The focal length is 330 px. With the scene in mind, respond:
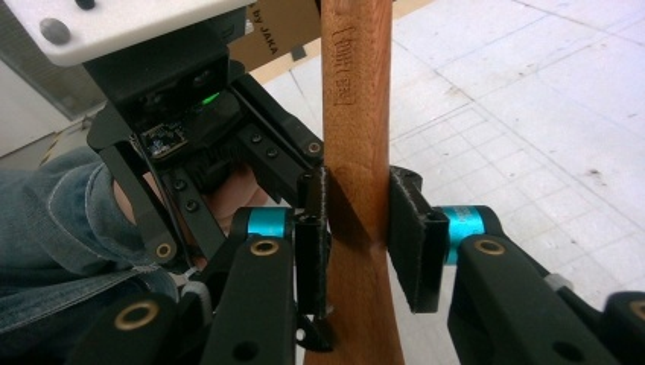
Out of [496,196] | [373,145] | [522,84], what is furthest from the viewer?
[522,84]

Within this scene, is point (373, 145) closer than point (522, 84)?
Yes

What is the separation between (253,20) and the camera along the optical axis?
1.668m

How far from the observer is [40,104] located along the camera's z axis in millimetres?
2359

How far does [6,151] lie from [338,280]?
11.185 feet

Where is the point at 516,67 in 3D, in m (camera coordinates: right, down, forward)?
(0.167, -0.098, 0.283)

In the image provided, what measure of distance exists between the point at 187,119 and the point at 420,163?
0.170 metres

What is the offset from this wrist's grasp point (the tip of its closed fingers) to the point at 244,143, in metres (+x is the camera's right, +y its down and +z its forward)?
(-0.043, -0.023, 0.033)

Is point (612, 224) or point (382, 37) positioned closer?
point (382, 37)

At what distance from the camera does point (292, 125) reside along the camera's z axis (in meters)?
0.149

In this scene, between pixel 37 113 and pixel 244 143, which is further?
pixel 37 113

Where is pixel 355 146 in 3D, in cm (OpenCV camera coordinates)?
(0.9, -1.0, 9.1)

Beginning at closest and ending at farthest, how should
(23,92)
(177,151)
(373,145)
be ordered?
(373,145), (177,151), (23,92)

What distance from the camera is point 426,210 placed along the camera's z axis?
7.7cm

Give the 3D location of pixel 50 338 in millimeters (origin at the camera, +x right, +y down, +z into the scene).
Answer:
(-234, 135, 282)

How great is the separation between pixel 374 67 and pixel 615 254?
0.167 metres

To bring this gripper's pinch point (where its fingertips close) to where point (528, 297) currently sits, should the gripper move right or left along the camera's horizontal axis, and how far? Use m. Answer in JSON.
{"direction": "right", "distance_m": 0.026}

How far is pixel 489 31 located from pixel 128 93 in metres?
0.346

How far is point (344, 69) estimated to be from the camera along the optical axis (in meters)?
0.096

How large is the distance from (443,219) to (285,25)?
1.867 m

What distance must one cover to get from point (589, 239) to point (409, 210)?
0.510ft

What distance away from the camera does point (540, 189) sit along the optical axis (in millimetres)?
203

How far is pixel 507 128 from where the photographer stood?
9.57 inches

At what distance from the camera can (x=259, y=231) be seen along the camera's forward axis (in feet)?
0.260

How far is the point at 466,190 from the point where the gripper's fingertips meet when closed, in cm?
13.8

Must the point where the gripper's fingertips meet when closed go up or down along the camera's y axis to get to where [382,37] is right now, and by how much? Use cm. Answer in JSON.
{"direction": "up", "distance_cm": 4.8}

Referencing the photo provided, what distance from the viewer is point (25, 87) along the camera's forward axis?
89.21 inches
